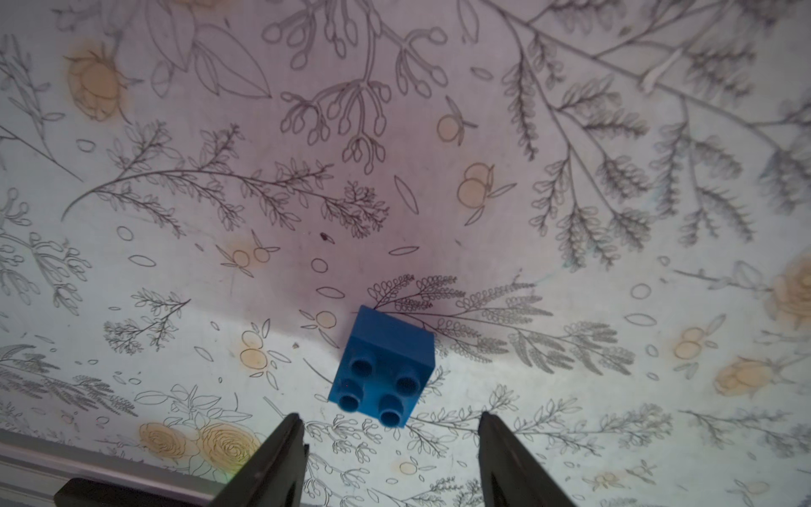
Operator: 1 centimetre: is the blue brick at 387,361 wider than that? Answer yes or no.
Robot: yes
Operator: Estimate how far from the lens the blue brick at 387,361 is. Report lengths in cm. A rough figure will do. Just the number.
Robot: 9
